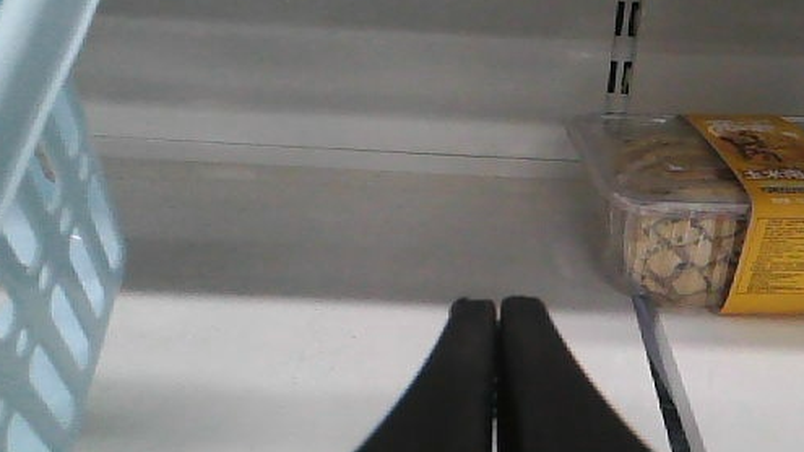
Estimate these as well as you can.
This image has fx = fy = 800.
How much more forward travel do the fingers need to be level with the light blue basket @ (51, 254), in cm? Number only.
9.1
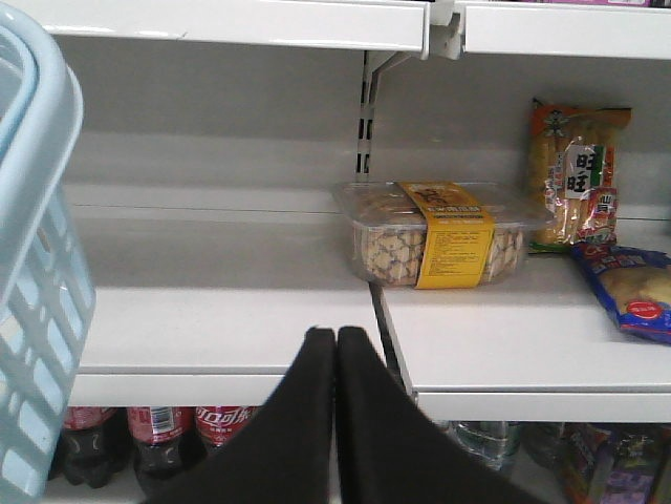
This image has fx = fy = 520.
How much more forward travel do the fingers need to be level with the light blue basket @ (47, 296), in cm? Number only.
8.2
